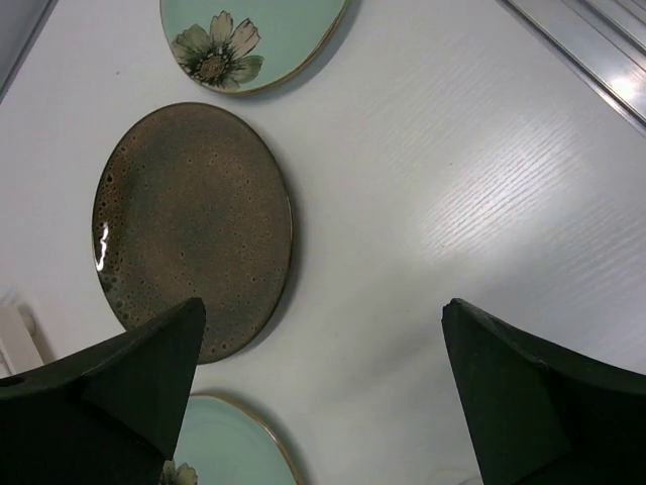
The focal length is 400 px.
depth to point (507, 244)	10.7 inches
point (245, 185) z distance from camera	13.8 inches
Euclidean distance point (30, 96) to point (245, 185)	13.9 inches
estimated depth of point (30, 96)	19.2 inches
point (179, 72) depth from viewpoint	15.2 inches
